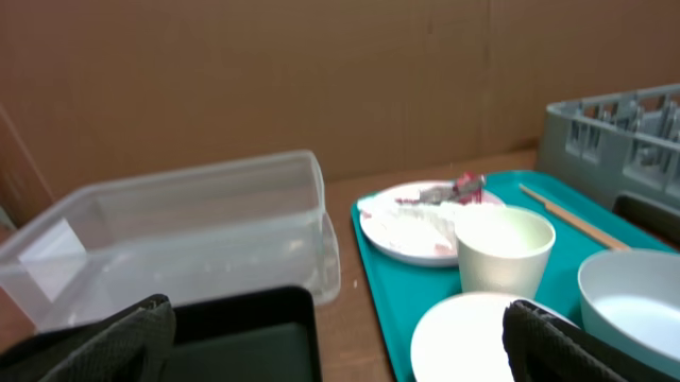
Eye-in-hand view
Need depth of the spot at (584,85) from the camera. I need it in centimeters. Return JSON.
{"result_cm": 61.4}
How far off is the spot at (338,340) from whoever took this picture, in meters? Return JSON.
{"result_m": 0.316}
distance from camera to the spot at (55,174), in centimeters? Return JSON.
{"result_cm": 59.3}
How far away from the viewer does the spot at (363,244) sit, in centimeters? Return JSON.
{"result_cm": 41.9}
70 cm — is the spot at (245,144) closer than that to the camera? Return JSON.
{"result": true}
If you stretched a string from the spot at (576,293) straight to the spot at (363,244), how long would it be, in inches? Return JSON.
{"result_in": 8.7}
